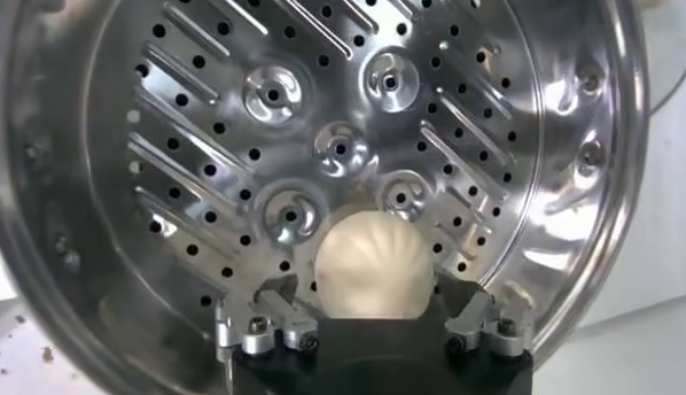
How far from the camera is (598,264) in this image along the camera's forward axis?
0.652 feet

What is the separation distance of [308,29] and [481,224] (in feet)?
0.557

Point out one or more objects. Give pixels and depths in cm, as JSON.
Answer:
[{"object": "baozi", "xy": [375, 269], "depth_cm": 22.9}]

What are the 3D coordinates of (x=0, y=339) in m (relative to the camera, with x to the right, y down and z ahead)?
(-0.313, 0.129, 0.351)

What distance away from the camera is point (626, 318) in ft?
1.573

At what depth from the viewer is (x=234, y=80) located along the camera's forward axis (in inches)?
8.38

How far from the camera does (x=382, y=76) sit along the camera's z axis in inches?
9.02

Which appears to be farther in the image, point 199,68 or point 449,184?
point 449,184

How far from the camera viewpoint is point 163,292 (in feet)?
0.715

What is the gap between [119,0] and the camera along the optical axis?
7.50 inches

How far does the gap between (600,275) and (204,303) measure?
0.748ft

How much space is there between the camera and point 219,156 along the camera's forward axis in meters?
0.219

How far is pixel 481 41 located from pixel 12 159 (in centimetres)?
24.9

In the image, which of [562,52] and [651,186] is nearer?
[562,52]

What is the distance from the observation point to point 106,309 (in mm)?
177

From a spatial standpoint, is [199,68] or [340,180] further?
[340,180]

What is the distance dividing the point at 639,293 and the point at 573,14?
0.457 meters

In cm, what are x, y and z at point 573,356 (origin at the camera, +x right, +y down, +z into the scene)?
(27.2, 18.8, 43.5)
